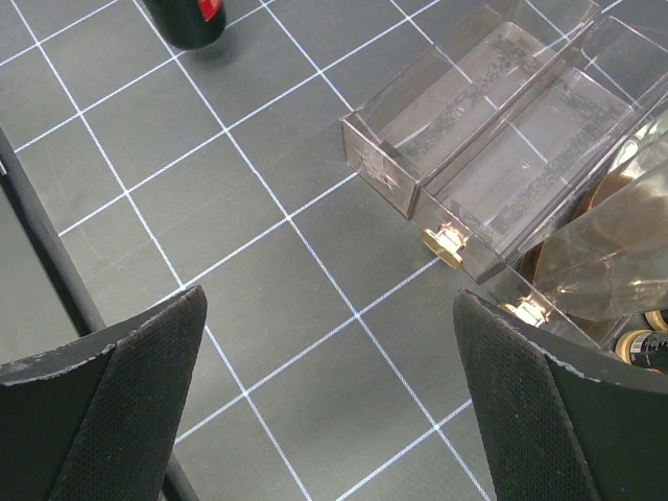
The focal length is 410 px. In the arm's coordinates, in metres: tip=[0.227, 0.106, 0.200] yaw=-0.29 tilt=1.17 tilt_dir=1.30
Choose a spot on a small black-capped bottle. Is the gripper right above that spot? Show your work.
Small black-capped bottle: pixel (191, 25)
Going straight down, the gripper lands at: (339, 341)
Gap right in the image ≈ -0.135 m
Gap up in the image ≈ 0.276 m
Image right, in the arm's axes = (cos(yaw), sin(yaw)) = (cos(-0.29), sin(-0.29)) = (0.958, -0.286)
Image up, in the arm's axes = (-sin(yaw), cos(yaw)) = (0.286, 0.958)
Move = gap right × image right + gap up × image up = -0.135 × (0.958, -0.286) + 0.276 × (0.286, 0.958) = (-0.050, 0.303) m
New position = tip + move = (0.227, 0.106) + (-0.050, 0.303) = (0.177, 0.409) m
Length of the move = √((-0.050)² + 0.303²) = 0.307 m
Lined up (within 0.02 m)? 0.307 ≥ 0.02, so no
